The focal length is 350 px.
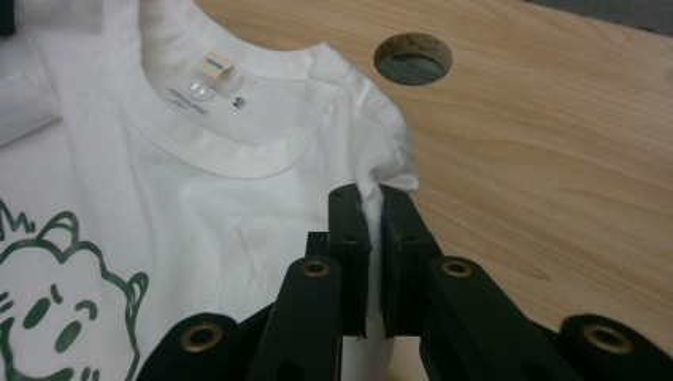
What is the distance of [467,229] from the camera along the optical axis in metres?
0.162

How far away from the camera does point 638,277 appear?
0.477 feet

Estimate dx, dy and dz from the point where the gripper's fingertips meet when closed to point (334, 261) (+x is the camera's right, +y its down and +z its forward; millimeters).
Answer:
(-9, 8, -40)

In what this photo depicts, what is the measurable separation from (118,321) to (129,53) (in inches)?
5.03

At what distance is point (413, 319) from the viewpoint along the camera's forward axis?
0.077 m

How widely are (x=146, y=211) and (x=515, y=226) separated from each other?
17.3 centimetres

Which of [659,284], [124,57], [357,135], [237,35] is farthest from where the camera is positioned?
[237,35]

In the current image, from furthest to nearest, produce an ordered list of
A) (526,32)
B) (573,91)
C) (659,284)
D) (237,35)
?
(237,35), (526,32), (573,91), (659,284)

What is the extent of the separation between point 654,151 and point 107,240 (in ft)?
0.904

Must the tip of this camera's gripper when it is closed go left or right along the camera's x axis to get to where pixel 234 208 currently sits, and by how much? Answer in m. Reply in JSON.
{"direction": "left", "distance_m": 0.055}

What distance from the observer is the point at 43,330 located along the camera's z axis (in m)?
0.149

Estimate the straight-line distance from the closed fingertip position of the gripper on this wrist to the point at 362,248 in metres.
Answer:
0.037

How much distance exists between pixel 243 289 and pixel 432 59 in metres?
0.183

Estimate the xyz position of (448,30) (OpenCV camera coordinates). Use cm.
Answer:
(7.5, -10.6, 22.9)

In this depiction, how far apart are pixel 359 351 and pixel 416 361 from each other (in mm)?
66

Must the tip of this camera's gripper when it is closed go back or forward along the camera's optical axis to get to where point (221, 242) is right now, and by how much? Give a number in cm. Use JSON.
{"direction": "forward", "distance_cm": 3.9}

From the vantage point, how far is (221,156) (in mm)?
165

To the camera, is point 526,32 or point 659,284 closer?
point 659,284

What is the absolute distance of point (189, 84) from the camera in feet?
0.601

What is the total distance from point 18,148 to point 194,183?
0.107 metres

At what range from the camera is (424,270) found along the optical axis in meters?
0.075

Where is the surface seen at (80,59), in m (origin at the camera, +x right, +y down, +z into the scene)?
(-0.132, -0.068, 0.177)

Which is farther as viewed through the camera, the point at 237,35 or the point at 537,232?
the point at 237,35

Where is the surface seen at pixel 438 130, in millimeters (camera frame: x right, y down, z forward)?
(57, -33, 191)

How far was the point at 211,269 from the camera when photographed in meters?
0.146

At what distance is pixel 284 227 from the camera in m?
0.136

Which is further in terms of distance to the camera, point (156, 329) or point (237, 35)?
point (237, 35)
